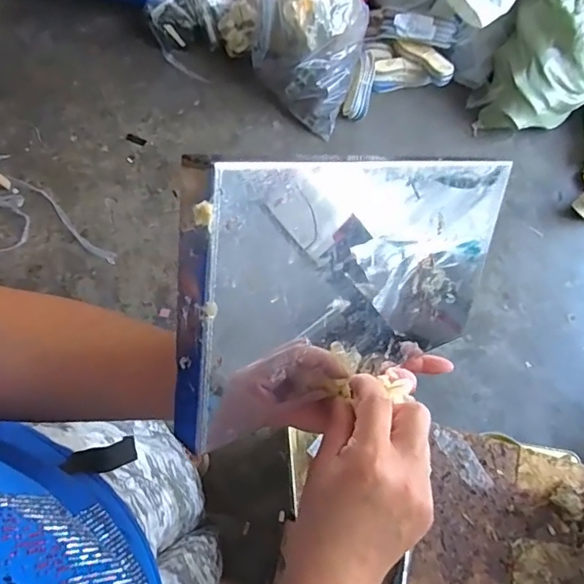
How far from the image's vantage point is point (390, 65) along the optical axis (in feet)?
5.87

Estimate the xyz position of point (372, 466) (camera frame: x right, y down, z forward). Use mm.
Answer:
(46, 100, 287)

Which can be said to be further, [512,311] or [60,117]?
[60,117]

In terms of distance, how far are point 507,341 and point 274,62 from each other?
43.59 inches

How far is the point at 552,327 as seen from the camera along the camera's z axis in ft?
4.98

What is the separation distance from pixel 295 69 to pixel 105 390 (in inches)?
57.13

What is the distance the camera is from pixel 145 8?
178.8 centimetres

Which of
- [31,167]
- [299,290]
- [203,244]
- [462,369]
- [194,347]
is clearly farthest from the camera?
[31,167]

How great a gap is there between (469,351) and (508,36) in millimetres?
1057

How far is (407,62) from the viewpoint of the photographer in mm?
1795

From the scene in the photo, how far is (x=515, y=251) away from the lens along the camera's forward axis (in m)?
1.60

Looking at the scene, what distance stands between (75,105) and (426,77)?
1.24m

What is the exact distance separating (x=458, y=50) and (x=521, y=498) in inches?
63.60

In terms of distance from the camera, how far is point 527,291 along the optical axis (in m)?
1.56

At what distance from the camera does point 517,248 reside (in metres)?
1.60

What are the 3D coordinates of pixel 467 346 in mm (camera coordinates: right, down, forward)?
(512, 163, 1492)

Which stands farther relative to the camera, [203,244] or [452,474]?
[452,474]

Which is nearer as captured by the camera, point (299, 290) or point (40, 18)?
point (299, 290)

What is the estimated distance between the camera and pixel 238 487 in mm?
1249

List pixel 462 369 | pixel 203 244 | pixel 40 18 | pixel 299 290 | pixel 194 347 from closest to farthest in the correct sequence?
1. pixel 203 244
2. pixel 194 347
3. pixel 299 290
4. pixel 462 369
5. pixel 40 18

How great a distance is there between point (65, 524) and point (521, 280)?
155.0 centimetres

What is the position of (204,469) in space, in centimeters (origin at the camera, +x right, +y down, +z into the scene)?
(-22.4, 45.3, 125.0)

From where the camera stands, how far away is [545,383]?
1438mm
